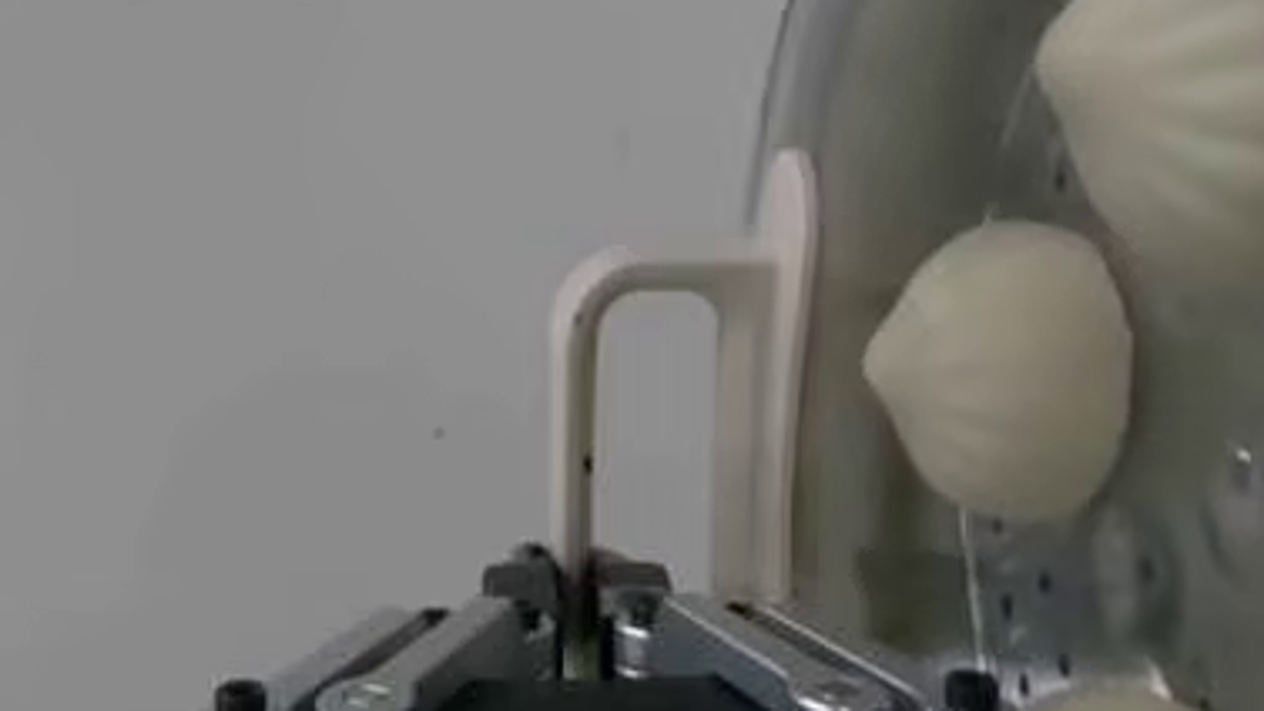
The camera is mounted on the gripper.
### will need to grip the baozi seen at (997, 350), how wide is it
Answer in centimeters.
6.2

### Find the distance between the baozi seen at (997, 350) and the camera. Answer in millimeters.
265

